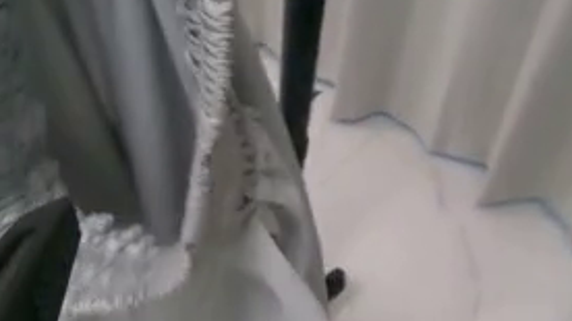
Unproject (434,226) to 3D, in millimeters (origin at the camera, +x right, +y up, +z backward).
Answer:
(316, -143, -1428)

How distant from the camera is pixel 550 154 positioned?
1374 millimetres

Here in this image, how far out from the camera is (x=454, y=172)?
5.039 feet

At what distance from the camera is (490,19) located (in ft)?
4.293

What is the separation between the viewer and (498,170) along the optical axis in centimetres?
141.2

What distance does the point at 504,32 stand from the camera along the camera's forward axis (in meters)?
1.314

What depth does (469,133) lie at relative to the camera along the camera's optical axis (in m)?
1.499

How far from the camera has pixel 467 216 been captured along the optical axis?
57.11 inches

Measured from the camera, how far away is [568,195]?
1413 millimetres

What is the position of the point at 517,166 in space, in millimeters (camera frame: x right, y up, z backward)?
(478, -15, -1398)

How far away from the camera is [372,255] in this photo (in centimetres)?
136.9

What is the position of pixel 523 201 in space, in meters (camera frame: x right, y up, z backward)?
(0.524, -0.093, -1.484)
